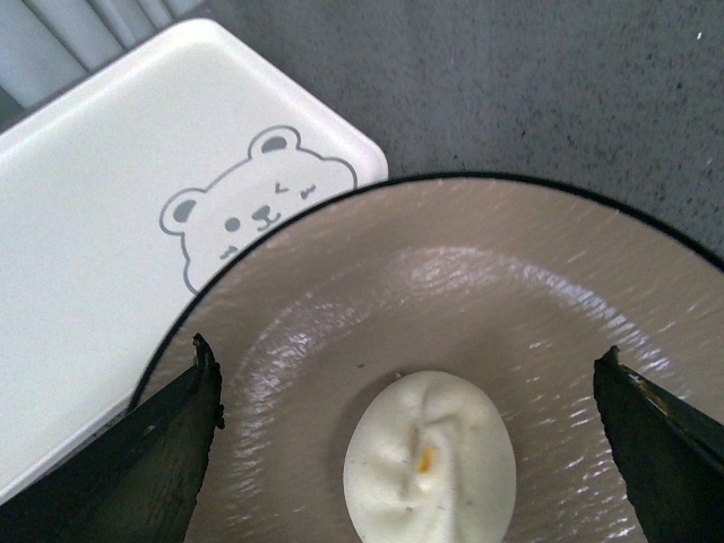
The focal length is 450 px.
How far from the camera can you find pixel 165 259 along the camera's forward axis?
263 millimetres

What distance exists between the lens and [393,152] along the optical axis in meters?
0.267

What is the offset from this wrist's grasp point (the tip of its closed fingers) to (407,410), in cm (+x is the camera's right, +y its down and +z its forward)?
(0.7, 2.4, 5.3)

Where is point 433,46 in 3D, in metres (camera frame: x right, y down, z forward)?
(0.049, -0.158, 0.306)

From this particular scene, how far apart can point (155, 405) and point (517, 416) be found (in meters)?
0.122

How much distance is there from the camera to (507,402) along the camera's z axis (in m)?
0.160

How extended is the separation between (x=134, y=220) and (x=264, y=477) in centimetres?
19.7

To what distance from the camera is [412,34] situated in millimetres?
317

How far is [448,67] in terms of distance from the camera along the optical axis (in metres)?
0.292

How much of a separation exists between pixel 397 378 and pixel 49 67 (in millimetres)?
399

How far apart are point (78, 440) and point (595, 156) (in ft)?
0.956

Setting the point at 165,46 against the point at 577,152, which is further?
the point at 165,46

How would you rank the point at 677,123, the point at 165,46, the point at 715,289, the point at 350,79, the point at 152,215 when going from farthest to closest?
1. the point at 165,46
2. the point at 350,79
3. the point at 152,215
4. the point at 677,123
5. the point at 715,289

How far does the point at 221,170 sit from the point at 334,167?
78mm

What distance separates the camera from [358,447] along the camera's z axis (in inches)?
6.08

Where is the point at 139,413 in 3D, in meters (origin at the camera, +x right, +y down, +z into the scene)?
(-0.038, 0.023, 0.078)

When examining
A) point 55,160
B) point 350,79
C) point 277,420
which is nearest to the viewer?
point 277,420

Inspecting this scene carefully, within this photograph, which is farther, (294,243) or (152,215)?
(152,215)

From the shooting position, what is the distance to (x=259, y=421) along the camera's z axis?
171mm

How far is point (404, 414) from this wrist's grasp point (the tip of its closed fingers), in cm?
5.9

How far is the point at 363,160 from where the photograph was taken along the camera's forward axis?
26.1 centimetres

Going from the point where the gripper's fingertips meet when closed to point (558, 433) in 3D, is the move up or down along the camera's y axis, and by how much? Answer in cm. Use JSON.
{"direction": "down", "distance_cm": 3.1}

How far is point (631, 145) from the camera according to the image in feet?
0.754

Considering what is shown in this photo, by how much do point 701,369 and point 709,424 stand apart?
7.3 centimetres

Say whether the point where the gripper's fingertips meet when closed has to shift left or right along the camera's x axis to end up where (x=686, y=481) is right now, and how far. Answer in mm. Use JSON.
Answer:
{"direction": "right", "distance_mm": 45}

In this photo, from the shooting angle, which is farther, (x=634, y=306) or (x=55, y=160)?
(x=55, y=160)

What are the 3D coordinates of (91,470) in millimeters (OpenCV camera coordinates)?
(-40, 28, 65)
